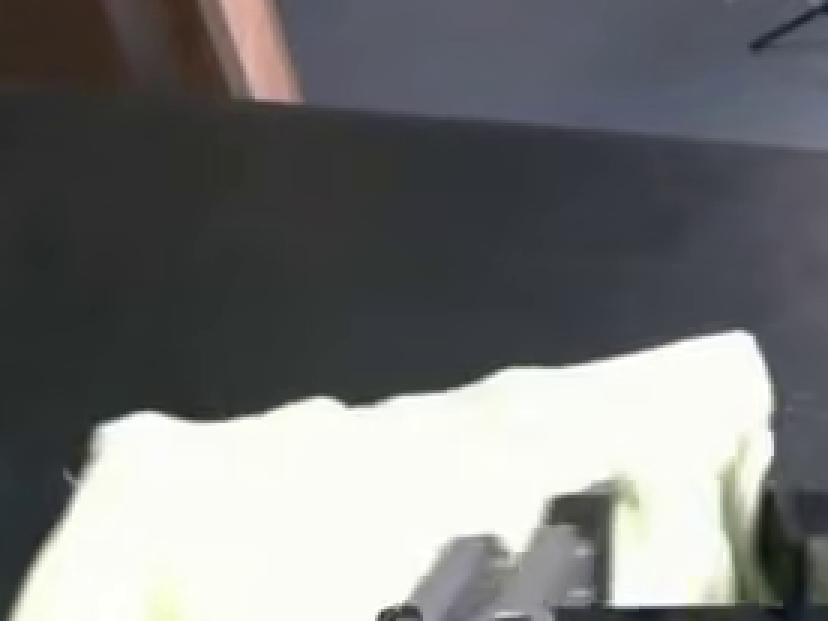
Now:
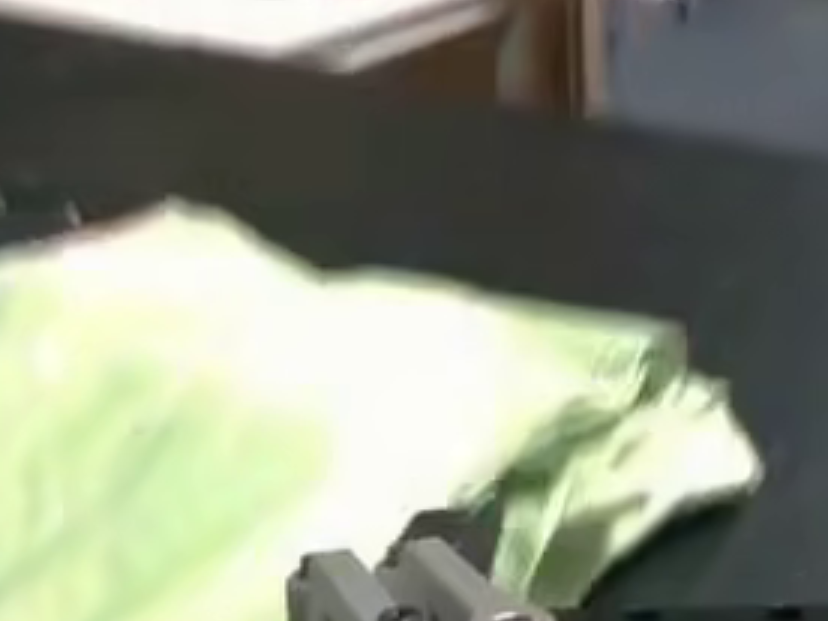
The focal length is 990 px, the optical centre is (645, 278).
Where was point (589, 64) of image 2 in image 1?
out of view
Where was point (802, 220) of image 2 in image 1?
[209, 273]
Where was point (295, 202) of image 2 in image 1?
out of view
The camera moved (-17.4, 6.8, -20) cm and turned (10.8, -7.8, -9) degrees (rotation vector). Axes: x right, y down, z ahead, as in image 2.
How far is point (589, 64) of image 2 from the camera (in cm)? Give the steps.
Match in image 1: out of view, so can't triangulate
Depth by eye ≈ 113.4 cm
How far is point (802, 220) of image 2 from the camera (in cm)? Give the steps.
Match in image 1: (209, 273)
Lens distortion: small
With the camera's turn undone = (209, 273) rotated by (-10.8, 7.8, 9) degrees = (349, 401)
Shift in x = 349 - 802 = -453 px
Pixels from centre = 349 - 645 = -296 px
Depth = (focal length * move right - pixels from centre * move ahead) / shift = (990 * (-17.4) - (-296) * (-20)) / (-453) = (-17226 - 5920) / (-453) = -23146 / (-453) = 51.1 cm
